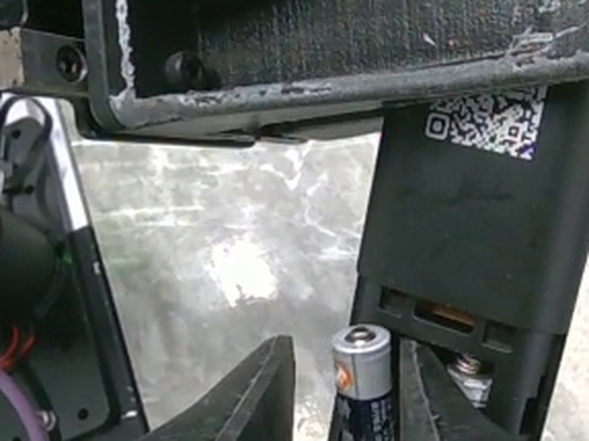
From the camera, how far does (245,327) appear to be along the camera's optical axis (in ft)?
1.42

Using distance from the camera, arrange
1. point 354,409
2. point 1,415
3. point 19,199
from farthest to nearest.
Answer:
1. point 19,199
2. point 1,415
3. point 354,409

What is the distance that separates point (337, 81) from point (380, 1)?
0.01 metres

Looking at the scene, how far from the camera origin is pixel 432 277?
0.14 metres

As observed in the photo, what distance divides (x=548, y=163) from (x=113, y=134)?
77 millimetres

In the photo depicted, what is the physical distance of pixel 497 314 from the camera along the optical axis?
129mm

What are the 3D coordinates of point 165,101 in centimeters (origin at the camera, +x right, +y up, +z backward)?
(-2.1, 1.9, -13.4)

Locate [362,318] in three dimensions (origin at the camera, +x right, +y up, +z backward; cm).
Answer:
(1.2, -1.8, -14.6)

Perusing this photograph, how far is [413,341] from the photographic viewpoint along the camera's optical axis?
137 mm

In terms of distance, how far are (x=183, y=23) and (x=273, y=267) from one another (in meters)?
0.30

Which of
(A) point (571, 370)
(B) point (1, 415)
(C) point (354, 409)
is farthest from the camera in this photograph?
(B) point (1, 415)

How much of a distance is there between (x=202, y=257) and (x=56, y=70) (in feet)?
1.05

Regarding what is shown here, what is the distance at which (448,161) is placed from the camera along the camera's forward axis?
132mm

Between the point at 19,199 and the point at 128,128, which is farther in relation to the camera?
the point at 19,199

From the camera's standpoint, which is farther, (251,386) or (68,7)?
(68,7)

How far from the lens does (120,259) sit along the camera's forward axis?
46.9 cm

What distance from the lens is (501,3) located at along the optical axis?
0.12 metres

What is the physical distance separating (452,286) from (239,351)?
30.6 centimetres

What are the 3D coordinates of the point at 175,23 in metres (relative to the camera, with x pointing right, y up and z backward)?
(-0.020, 0.033, -0.141)

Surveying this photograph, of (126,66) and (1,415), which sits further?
(1,415)

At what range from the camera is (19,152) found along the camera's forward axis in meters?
0.50

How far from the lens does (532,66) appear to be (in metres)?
0.12

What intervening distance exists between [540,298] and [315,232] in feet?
1.03
